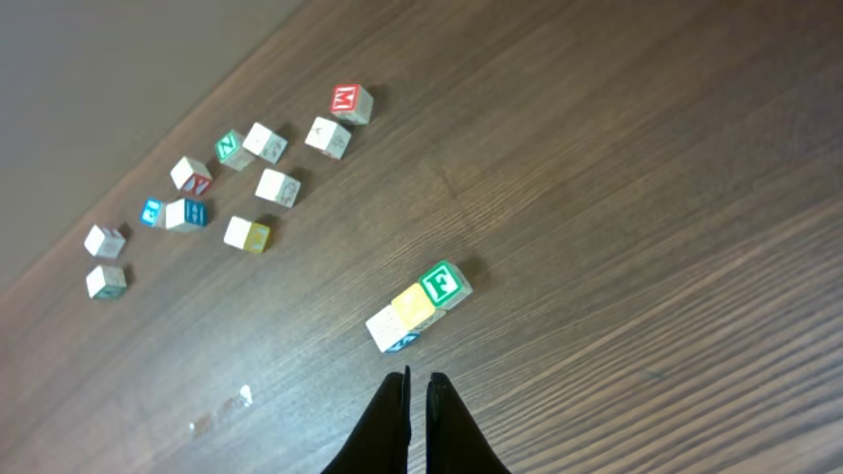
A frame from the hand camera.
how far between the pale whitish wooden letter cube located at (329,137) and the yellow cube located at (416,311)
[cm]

I'd say 20.0 centimetres.

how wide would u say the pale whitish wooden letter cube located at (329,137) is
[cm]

Best guess: 4.0 centimetres.

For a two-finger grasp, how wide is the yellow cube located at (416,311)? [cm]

2.9 centimetres

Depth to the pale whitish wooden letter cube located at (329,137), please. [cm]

43.1 centimetres, roughly.

